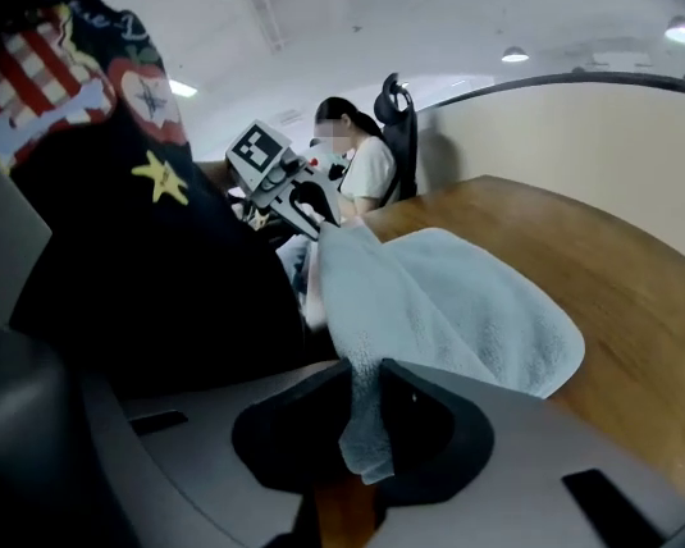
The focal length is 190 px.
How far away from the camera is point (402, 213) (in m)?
0.447

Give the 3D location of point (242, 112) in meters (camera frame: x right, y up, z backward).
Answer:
(-2.053, 3.138, -2.933)

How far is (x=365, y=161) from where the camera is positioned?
65.3 centimetres

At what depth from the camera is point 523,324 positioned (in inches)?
5.02

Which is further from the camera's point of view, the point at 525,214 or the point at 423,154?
the point at 423,154

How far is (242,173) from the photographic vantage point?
22.2 centimetres

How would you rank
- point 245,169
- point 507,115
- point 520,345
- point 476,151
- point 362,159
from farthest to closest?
point 362,159 → point 476,151 → point 507,115 → point 245,169 → point 520,345

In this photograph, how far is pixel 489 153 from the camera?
430 millimetres

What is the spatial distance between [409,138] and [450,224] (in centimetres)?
40.0

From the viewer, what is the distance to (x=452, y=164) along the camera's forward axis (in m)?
0.634

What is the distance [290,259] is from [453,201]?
0.700 meters

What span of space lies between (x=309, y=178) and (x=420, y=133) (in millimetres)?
822

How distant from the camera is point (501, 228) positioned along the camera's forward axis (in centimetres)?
25.9

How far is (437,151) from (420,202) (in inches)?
18.47

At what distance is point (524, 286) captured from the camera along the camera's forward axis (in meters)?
0.150

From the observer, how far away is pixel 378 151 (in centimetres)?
64.6

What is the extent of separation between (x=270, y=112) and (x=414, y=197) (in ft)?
14.509

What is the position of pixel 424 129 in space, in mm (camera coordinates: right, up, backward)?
(365, 668, -712)

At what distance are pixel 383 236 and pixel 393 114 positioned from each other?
0.551m

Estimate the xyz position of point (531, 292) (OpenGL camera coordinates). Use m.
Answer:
(0.187, -0.021, -0.140)

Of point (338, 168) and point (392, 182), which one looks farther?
point (338, 168)

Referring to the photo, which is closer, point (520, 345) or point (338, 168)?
point (520, 345)

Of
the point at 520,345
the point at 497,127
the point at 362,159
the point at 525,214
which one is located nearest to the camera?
the point at 520,345
